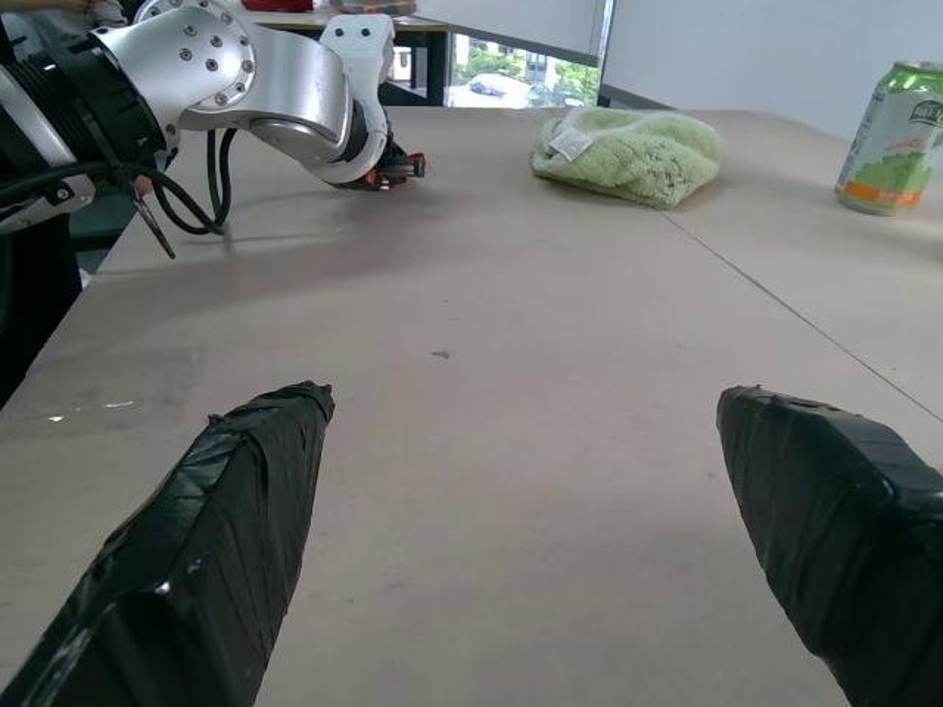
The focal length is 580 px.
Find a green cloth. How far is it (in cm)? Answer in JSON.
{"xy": [646, 158], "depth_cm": 44.3}
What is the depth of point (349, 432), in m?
0.228
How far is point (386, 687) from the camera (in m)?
0.148
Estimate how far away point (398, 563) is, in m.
0.180
